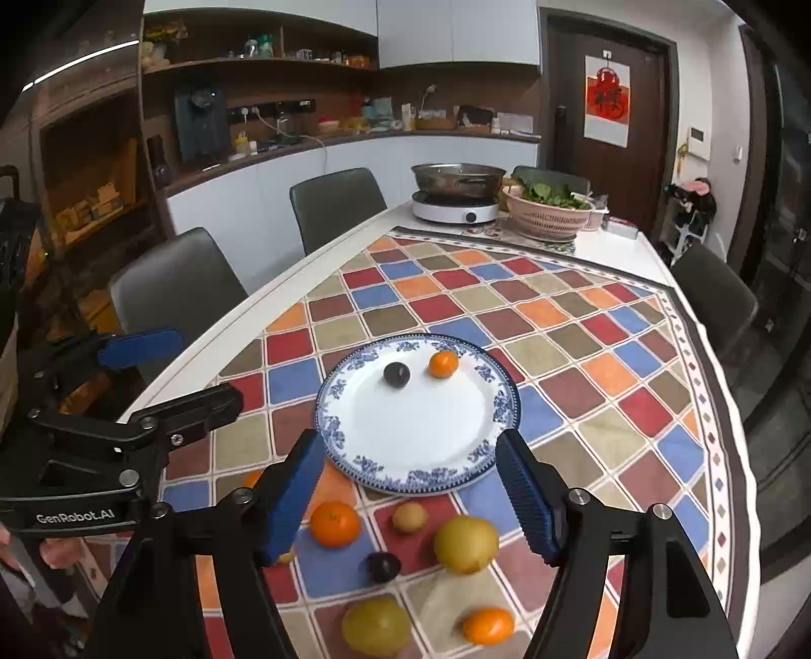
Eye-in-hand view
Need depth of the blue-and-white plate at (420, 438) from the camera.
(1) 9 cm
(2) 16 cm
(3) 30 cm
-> 3
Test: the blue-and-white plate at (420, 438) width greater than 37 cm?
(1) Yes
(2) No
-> 2
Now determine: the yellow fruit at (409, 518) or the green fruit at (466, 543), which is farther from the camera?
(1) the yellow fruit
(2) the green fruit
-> 1
